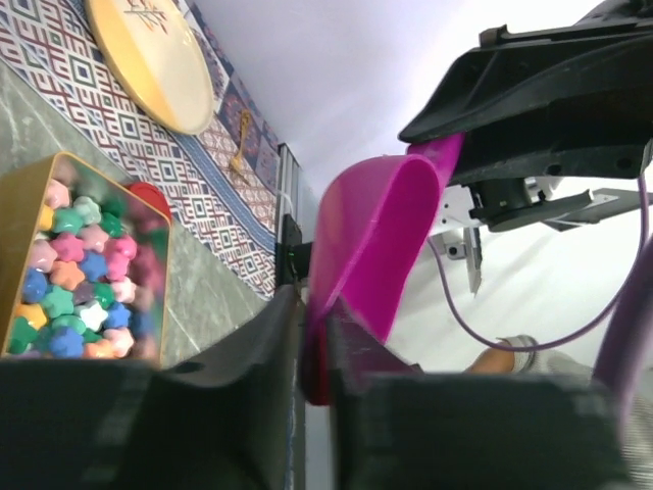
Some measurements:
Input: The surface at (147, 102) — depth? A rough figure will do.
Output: 43 centimetres.
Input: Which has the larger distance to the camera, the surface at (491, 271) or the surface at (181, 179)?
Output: The surface at (491, 271).
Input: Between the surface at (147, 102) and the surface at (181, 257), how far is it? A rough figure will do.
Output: 17 centimetres.
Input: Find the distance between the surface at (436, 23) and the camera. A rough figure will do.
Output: 68 centimetres.
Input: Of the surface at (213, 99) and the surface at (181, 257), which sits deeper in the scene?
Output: The surface at (213, 99).
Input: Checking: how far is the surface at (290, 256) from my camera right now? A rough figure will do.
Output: 71 centimetres.
